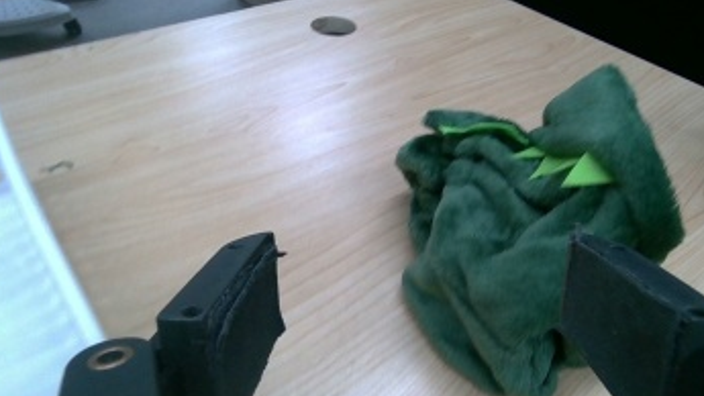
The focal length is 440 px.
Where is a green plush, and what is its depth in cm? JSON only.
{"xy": [509, 184], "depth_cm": 20.8}
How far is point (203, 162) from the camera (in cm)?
31.2
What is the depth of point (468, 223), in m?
0.209
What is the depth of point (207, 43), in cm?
42.7
